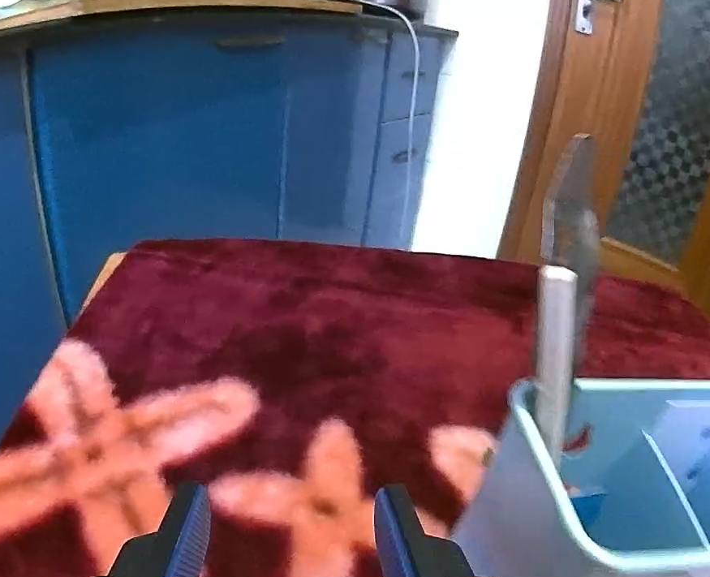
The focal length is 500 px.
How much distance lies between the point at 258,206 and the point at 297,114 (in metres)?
0.19

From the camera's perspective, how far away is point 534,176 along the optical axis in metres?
1.35

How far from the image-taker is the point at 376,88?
1.11 meters

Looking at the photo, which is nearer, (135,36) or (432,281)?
(432,281)

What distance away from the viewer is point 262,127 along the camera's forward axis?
806mm

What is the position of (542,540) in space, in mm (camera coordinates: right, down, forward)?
(46, 58, 103)

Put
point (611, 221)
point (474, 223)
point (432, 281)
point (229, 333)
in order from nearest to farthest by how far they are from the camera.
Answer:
point (229, 333) → point (432, 281) → point (611, 221) → point (474, 223)

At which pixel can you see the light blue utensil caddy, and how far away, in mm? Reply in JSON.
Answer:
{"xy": [552, 509], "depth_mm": 100}

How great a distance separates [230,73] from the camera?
68.9 centimetres

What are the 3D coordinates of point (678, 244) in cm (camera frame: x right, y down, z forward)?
(94.7, -16.4, 124.6)

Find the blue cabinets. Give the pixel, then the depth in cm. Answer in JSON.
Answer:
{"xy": [162, 135], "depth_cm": 62.1}

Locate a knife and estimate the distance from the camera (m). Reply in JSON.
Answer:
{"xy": [572, 249], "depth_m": 0.113}

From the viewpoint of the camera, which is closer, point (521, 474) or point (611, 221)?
point (521, 474)

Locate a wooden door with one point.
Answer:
(690, 79)

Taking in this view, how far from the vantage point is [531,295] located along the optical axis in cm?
39.4

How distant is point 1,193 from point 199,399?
38.7 cm

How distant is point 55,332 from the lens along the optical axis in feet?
1.83

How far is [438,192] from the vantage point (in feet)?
5.29

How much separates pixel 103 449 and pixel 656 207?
145.6 centimetres

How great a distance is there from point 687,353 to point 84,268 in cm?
67.1

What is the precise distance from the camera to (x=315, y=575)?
174 mm

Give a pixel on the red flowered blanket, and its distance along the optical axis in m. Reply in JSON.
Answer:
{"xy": [308, 330], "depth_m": 0.309}
